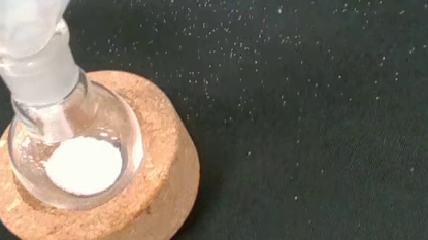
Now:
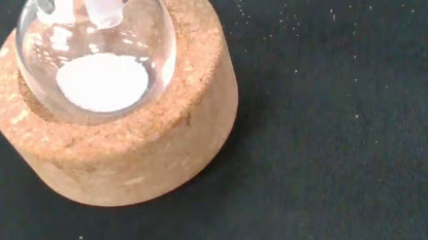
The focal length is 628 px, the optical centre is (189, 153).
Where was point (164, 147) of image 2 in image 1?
[129, 233]
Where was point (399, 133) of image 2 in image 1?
[329, 215]
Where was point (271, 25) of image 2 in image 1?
[231, 108]
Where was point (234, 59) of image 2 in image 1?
[198, 140]
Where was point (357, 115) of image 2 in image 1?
[296, 197]
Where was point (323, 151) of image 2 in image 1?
[265, 229]
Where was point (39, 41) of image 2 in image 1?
[26, 147]
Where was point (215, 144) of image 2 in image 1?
[176, 222]
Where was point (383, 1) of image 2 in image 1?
[326, 89]
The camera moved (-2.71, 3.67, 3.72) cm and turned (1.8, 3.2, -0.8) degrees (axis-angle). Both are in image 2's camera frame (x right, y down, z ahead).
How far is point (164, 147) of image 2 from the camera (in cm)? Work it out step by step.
In image 1: (129, 233)
Lens distortion: small
Corrected for the turn = (129, 233) rotated by (-1.8, -3.2, 0.8) degrees = (92, 253)
Shift in y = 253 - 147 = 106 px
Pixels from centre = 253 - 153 = 100 px
Depth = (focal length * move down - pixels from centre * move ahead) / shift = (628 * 3.67 - 100 * 3.72) / 106 = (2304.76 - 372) / 106 = 1932.76 / 106 = 18.2 cm
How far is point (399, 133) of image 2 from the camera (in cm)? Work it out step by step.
In image 1: (329, 215)
Lens distortion: small
Corrected for the turn = (329, 215) rotated by (-1.8, -3.2, 0.8) degrees = (292, 236)
Shift in x = 292 - 399 = -107 px
Pixels from centre = 292 - 189 = 103 px
Depth = (focal length * move right - pixels from centre * move ahead) / shift = (628 * (-2.71) - 103 * 3.72) / (-107) = (-1701.88 - 383.16) / (-107) = -2085.04 / (-107) = 19.5 cm
